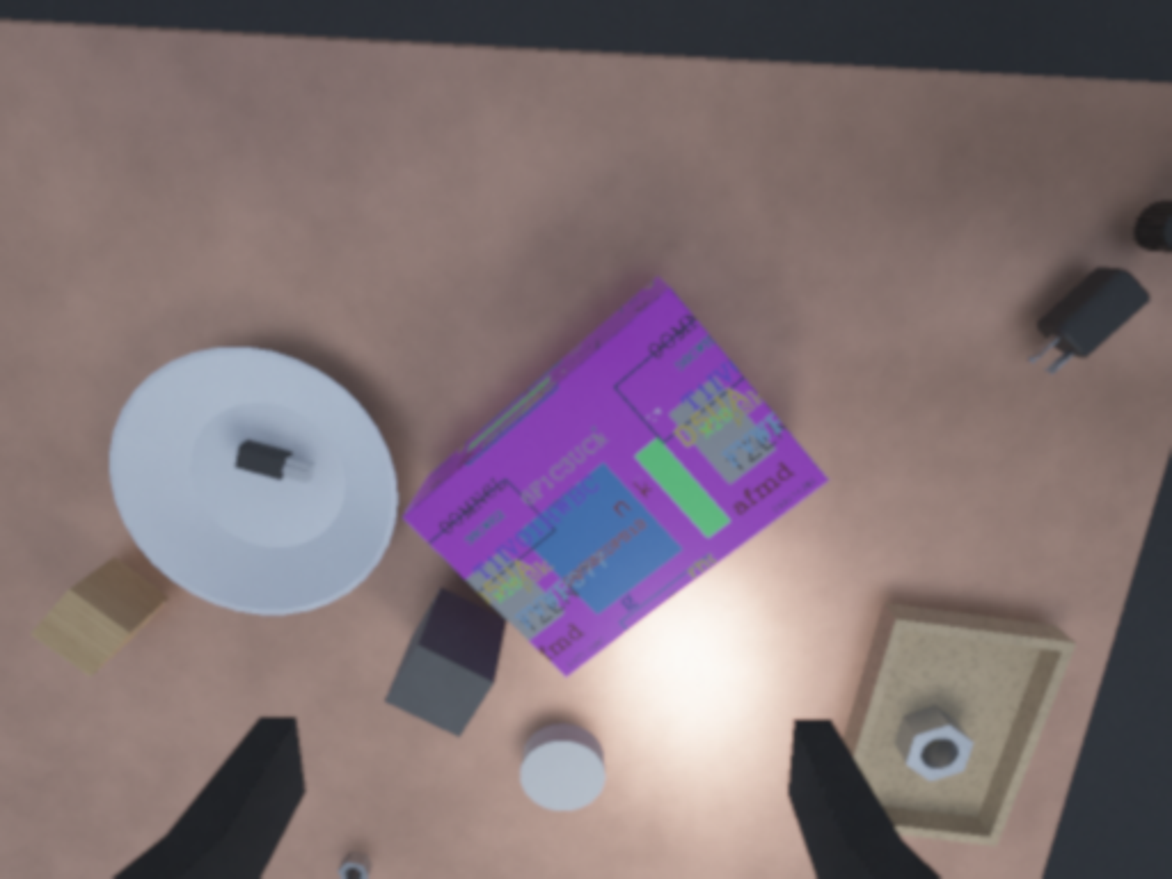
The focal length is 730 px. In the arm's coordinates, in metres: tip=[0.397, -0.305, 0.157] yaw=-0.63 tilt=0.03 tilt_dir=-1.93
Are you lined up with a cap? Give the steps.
Cap: at (564, 767)
Going straight down, the gripper lands at: (572, 427)
Error right in the picture ~ -0.009 m
Error up in the picture ~ -0.249 m
Picture right, in the arm's axes = (cos(yaw), sin(yaw)) = (cos(-0.63), sin(-0.63)) = (0.808, -0.589)
Picture up, in the arm's axes = (-sin(yaw), cos(yaw)) = (0.589, 0.808)
Move = error right * picture right + error up * picture up = -0.009 * (0.808, -0.589) + (-0.249) * (0.589, 0.808) = (-0.154, -0.196) m
Goal = tip + move = (0.397, -0.305) + (-0.154, -0.196) = (0.243, -0.501) m
Length of the move = sqrt((-0.154)**2 + (-0.196)**2) = 0.249 m
Lined up (within 0.02 m)? 0.249 >= 0.02, so no
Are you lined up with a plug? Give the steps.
Plug: at (273, 461)
Going straight down, the gripper lands at: (572, 427)
Error right in the picture ~ -0.174 m
Error up in the picture ~ -0.033 m
Picture right, in the arm's axes = (cos(yaw), sin(yaw)) = (cos(-0.63), sin(-0.63)) = (0.808, -0.589)
Picture up, in the arm's axes = (-sin(yaw), cos(yaw)) = (0.589, 0.808)
Move = error right * picture right + error up * picture up = -0.174 * (0.808, -0.589) + (-0.033) * (0.589, 0.808) = (-0.160, 0.076) m
Goal = tip + move = (0.397, -0.305) + (-0.160, 0.076) = (0.237, -0.229) m
Length of the move = sqrt((-0.160)**2 + 0.076**2) = 0.177 m
Lined up (within 0.02 m)? 0.177 >= 0.02, so no
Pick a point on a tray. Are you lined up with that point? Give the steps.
Tray: at (971, 687)
Going straight down, the gripper lands at: (572, 427)
Error right in the picture ~ 0.260 m
Error up in the picture ~ -0.199 m
Picture right, in the arm's axes = (cos(yaw), sin(yaw)) = (cos(-0.63), sin(-0.63)) = (0.808, -0.589)
Picture up, in the arm's axes = (-sin(yaw), cos(yaw)) = (0.589, 0.808)
Move = error right * picture right + error up * picture up = 0.260 * (0.808, -0.589) + (-0.199) * (0.589, 0.808) = (0.093, -0.314) m
Goal = tip + move = (0.397, -0.305) + (0.093, -0.314) = (0.490, -0.619) m
Length of the move = sqrt(0.093**2 + (-0.314)**2) = 0.327 m
Lined up (within 0.02 m)? 0.327 >= 0.02, so no
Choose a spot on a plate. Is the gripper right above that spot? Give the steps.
Plate: at (241, 511)
Going straight down, the gripper lands at: (572, 427)
Error right in the picture ~ -0.204 m
Error up in the picture ~ -0.070 m
Picture right, in the arm's axes = (cos(yaw), sin(yaw)) = (cos(-0.63), sin(-0.63)) = (0.808, -0.589)
Picture up, in the arm's axes = (-sin(yaw), cos(yaw)) = (0.589, 0.808)
Move = error right * picture right + error up * picture up = -0.204 * (0.808, -0.589) + (-0.070) * (0.589, 0.808) = (-0.206, 0.064) m
Goal = tip + move = (0.397, -0.305) + (-0.206, 0.064) = (0.191, -0.241) m
Length of the move = sqrt((-0.206)**2 + 0.064**2) = 0.216 m
Lined up (within 0.02 m)? 0.216 >= 0.02, so no
